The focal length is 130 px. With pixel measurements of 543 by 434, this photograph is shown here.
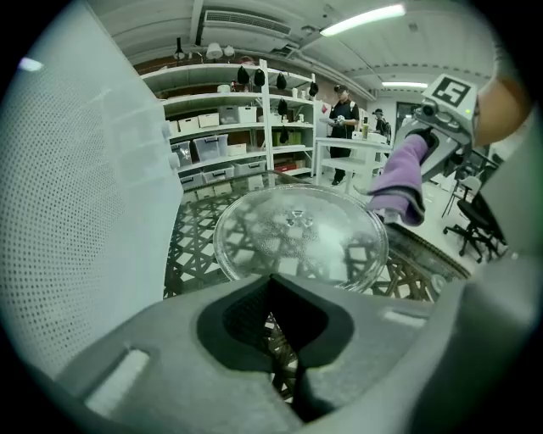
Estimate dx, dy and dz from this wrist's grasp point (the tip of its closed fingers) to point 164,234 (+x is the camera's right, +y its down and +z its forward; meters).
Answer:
(-0.141, -0.027, 0.022)

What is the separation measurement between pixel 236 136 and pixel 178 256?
2330 mm

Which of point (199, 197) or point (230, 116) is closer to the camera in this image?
point (199, 197)

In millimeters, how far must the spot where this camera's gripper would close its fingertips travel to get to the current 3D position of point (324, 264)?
61

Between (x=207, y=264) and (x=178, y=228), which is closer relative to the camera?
(x=207, y=264)

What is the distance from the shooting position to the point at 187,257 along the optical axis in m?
0.159

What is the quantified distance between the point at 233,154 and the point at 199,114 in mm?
953

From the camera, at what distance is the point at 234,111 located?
1.333m

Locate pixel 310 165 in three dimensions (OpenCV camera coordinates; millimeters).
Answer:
(806, -954, 2410)

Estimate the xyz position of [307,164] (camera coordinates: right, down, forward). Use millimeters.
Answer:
(752, -989, 2461)

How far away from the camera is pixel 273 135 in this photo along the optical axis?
1.969m

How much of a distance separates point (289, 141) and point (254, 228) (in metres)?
2.396

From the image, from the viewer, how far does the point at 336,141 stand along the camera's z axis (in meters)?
0.905

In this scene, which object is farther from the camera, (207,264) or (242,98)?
(242,98)

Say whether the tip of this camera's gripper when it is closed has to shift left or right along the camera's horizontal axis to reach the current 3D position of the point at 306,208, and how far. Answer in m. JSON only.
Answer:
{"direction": "right", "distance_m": 0.059}

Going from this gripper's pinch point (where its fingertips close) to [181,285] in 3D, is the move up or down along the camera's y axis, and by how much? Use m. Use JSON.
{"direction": "down", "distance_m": 0.031}

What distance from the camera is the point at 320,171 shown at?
123.2 cm

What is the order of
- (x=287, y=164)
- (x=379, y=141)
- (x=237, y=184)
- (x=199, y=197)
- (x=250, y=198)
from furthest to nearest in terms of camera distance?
(x=287, y=164) > (x=379, y=141) > (x=237, y=184) > (x=199, y=197) > (x=250, y=198)

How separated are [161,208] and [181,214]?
0.133 metres

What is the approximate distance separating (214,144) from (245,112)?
0.590m

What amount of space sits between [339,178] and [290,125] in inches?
47.88

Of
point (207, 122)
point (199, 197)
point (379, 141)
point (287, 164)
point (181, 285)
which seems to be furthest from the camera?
point (287, 164)

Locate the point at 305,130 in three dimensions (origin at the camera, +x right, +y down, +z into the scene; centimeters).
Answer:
(66.4, -157.0, 212.2)

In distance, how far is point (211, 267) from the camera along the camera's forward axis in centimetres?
14.6

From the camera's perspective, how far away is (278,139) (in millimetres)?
2022

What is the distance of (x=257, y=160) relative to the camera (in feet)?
6.074

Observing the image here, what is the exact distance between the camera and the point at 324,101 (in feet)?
8.175
